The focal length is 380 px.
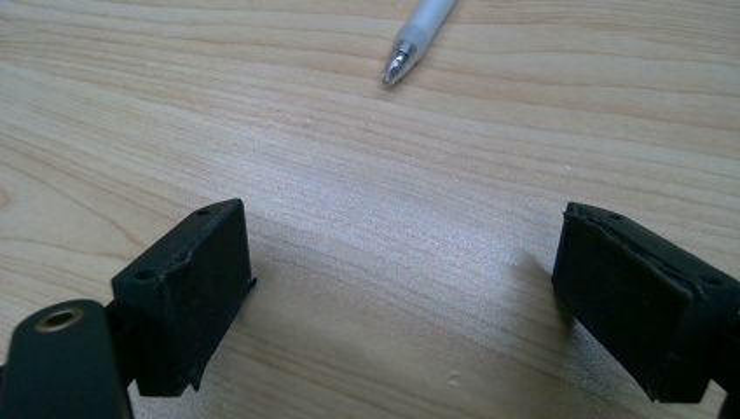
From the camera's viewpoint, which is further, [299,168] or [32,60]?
[32,60]

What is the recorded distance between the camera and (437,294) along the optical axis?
0.324 ft

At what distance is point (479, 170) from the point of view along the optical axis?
11.6cm

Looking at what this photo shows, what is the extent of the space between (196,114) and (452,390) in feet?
0.37

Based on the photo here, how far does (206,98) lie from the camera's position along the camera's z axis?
0.423 feet

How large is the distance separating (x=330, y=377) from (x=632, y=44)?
6.22 inches

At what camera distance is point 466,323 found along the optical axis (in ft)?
0.31

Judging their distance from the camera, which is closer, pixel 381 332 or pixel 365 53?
pixel 381 332

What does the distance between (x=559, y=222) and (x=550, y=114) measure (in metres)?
0.04

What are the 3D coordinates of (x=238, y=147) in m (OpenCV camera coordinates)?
(-0.041, -0.019, 0.120)

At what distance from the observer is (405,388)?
0.09 metres

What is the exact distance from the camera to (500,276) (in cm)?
10.1

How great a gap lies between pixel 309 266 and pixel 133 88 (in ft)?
0.30

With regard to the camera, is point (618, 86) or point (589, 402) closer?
point (589, 402)

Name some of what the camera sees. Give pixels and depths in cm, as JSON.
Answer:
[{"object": "pen", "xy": [417, 34], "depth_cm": 13.1}]

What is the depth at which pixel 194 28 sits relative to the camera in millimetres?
145

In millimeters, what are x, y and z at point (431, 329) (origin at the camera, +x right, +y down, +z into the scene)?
(16, 30, 95)

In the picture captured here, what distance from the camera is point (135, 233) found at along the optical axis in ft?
0.35
